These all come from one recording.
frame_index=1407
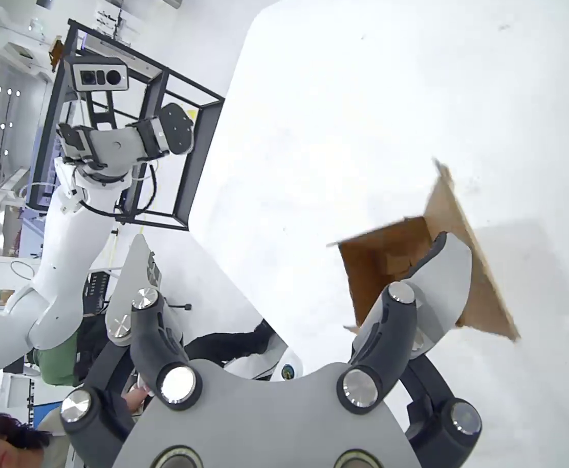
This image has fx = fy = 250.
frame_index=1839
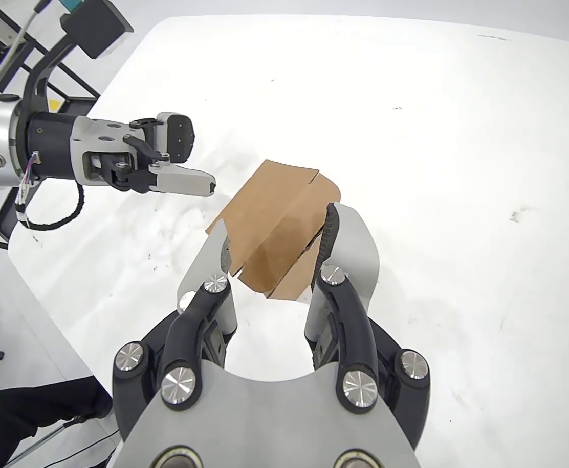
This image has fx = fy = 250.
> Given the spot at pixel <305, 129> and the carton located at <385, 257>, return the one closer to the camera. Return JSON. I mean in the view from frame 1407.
{"result": "carton located at <385, 257>"}
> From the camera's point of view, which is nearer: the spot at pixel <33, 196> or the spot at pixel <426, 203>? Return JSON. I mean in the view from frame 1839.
{"result": "spot at pixel <426, 203>"}
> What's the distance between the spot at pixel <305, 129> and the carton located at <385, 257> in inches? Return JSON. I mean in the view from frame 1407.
{"result_in": 9.8}
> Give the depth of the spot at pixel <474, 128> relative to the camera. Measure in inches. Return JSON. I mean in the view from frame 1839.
{"result_in": 9.5}
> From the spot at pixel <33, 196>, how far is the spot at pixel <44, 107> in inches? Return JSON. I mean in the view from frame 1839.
{"result_in": 14.4}
